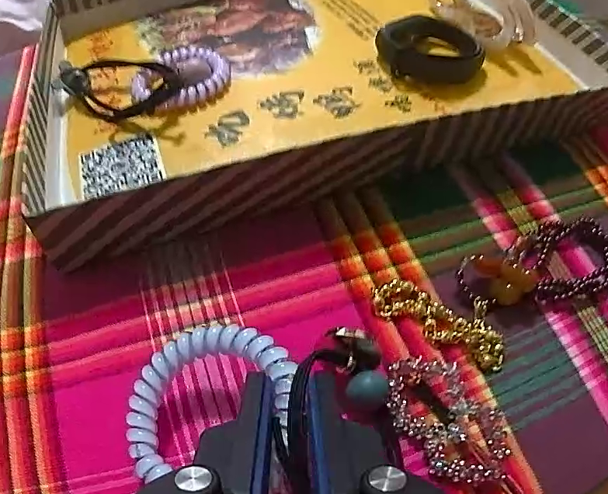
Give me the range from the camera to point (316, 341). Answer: approx. 0.158 metres
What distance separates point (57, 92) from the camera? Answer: approx. 0.239 metres
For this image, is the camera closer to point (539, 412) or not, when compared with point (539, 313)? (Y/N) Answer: Y
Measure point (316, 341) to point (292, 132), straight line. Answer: approx. 0.104 metres
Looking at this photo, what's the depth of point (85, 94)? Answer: approx. 0.232 metres
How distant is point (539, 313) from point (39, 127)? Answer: approx. 0.226 metres
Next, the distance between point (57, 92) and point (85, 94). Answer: approx. 0.024 metres
